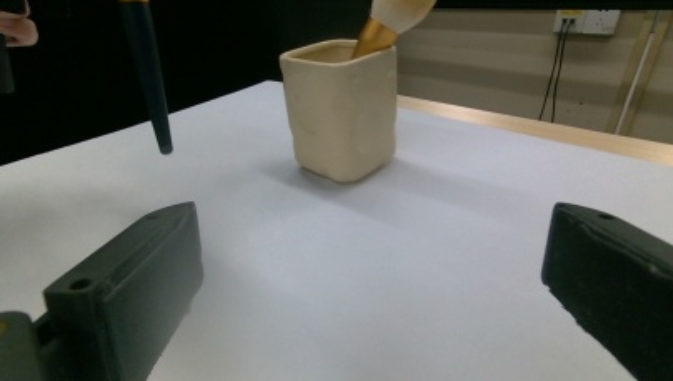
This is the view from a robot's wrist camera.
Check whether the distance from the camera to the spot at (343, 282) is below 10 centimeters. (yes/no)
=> no
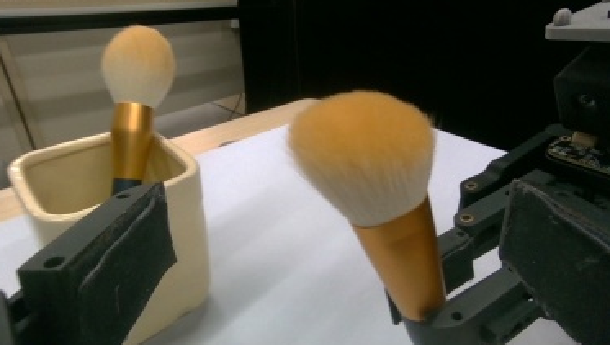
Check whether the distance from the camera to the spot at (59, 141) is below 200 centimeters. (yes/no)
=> yes
